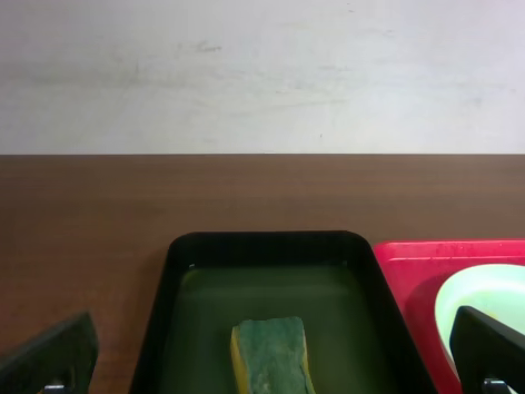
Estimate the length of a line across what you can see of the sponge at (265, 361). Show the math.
True size ≈ 5.2 cm
Edge pixels: (233, 364), (306, 358)
Size in the image = √((306 − 233)² + (364 − 358)²) = 73 px
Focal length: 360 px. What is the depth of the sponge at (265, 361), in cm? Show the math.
Distance from the camera = focal length × true size ÷ size in the image = 360 × 5.2 ÷ 73 = 25.6 cm
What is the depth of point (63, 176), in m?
0.534
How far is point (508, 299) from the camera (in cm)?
33.7
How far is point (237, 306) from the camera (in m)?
0.321
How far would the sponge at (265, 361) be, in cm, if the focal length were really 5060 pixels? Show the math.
Distance from the camera = focal length × true size ÷ size in the image = 5060 × 5.2 ÷ 73 = 360.4 cm
